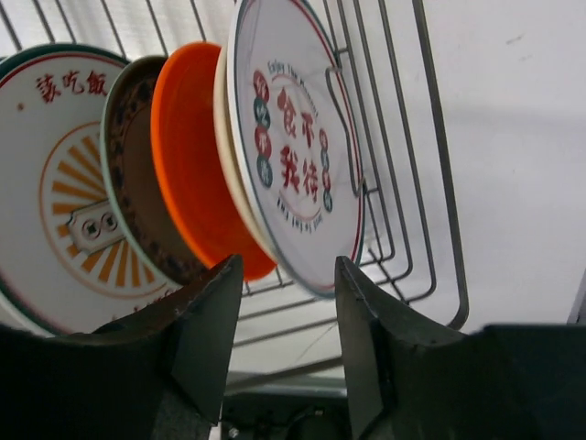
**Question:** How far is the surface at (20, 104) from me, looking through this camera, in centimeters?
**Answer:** Its depth is about 16.6cm.

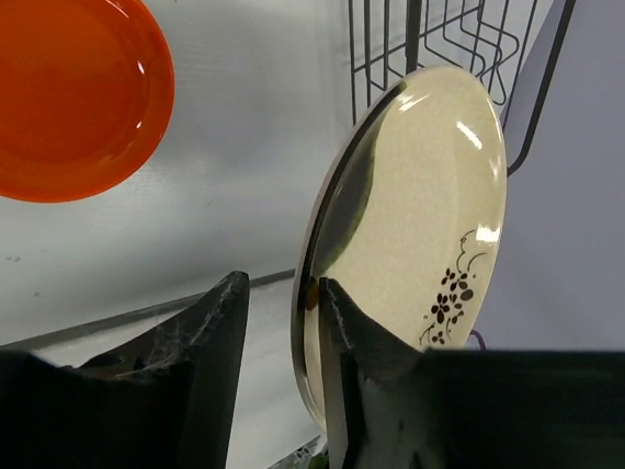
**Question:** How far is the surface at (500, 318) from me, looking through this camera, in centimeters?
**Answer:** Its depth is about 84.0cm.

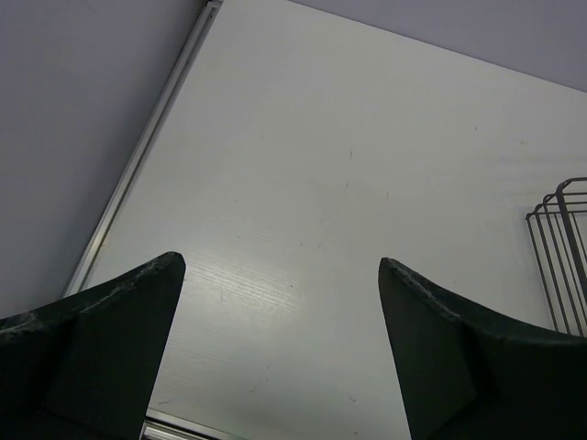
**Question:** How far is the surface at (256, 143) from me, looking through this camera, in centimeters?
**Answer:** Its depth is about 56.8cm.

